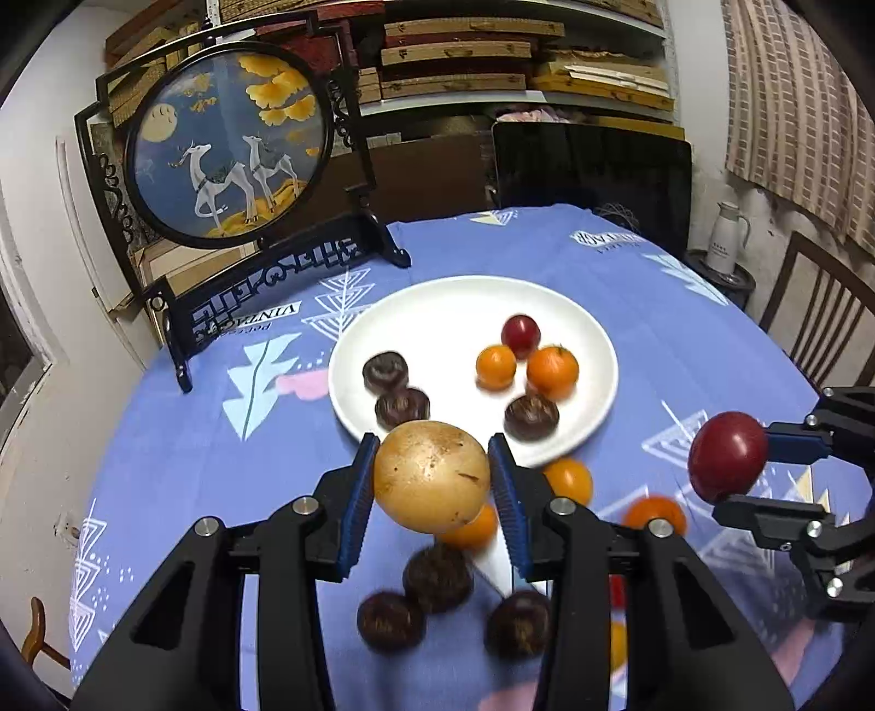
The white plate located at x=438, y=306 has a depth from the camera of 38.1 cm.
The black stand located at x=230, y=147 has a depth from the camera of 32.0 cm.
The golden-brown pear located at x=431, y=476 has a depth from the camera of 9.9 cm.
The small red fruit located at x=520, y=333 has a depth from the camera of 29.4 cm.
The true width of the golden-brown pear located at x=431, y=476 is 4.0 cm.
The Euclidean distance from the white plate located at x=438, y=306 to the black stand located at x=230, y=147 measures 35.7 cm.
